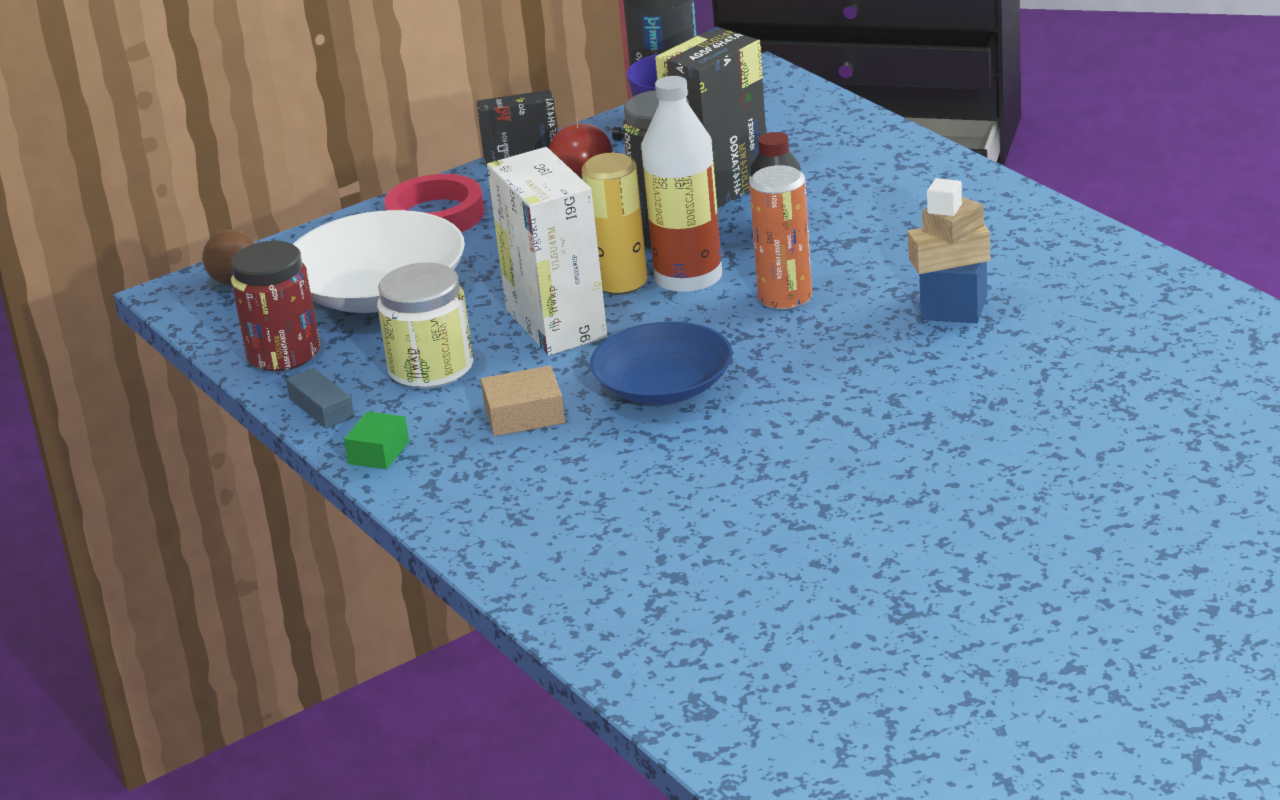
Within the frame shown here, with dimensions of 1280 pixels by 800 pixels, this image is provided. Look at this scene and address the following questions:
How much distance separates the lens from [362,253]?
2.679m

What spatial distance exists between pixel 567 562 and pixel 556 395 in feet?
0.735

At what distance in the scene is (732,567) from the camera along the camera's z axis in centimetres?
216.8

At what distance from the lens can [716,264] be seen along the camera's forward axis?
8.461ft

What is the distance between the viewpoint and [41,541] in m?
3.894

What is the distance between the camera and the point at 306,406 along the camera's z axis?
7.985 ft

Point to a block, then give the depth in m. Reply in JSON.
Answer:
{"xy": [320, 398], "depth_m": 2.416}

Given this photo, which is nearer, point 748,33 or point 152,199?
point 152,199

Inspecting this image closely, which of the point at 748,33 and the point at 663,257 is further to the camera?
the point at 748,33

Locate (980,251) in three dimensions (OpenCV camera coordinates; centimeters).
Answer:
(32.0, -14.0, 245.4)

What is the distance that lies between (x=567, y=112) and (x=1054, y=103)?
175.4 centimetres

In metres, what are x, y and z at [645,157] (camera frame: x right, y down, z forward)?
(0.005, -0.234, 2.521)

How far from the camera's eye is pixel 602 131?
2.781 m

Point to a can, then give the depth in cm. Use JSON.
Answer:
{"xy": [617, 221], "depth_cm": 253.5}

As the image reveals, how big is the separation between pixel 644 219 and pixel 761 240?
186 mm

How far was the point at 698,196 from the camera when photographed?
8.289ft

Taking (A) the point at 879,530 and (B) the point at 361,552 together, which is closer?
(A) the point at 879,530

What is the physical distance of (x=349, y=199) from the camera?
10.524ft

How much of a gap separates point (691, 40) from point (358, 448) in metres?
0.625
